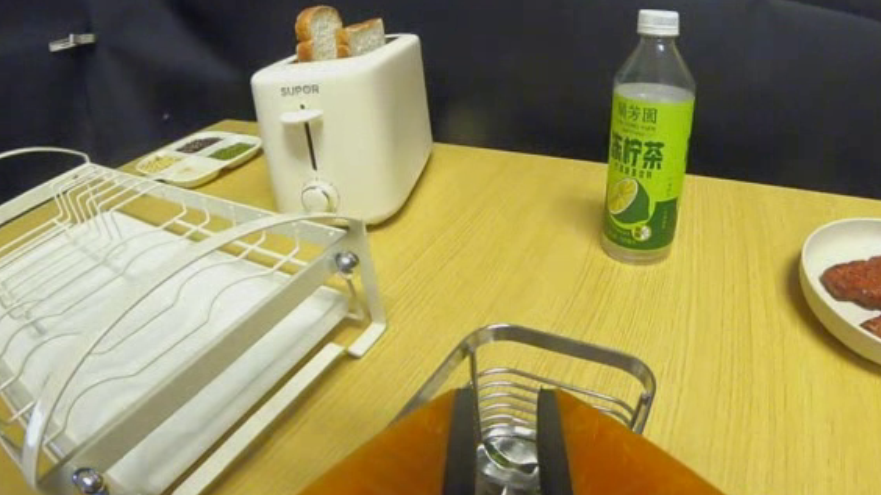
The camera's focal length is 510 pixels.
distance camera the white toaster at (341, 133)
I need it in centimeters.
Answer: About 39.3 cm
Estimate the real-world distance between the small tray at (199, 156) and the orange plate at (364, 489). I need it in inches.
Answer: About 24.8 in
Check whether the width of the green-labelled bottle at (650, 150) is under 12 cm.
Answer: Yes
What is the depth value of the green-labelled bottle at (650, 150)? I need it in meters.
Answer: About 0.344 m
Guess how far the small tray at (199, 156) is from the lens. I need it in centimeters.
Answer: About 57.6 cm
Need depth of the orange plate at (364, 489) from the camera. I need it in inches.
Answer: About 3.4 in
